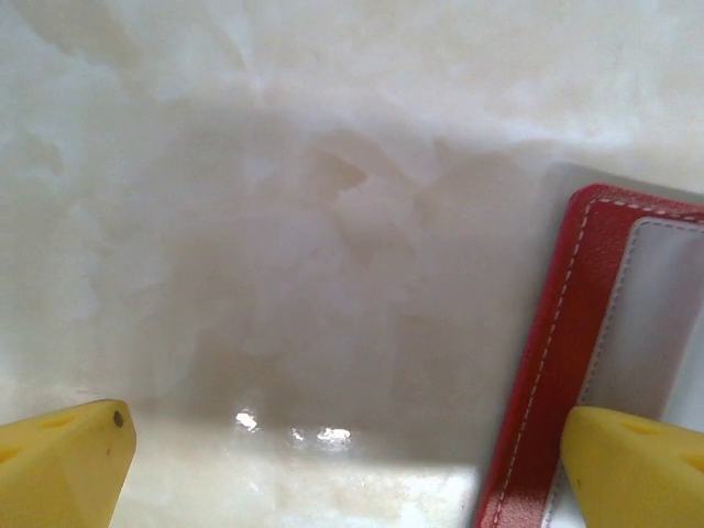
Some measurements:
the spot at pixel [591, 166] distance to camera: 3.7 in
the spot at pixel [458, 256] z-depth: 3.8 in
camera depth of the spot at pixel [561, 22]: 3.6 in
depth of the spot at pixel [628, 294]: 3.7 in
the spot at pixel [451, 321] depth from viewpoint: 3.9 in
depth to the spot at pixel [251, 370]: 4.1 in
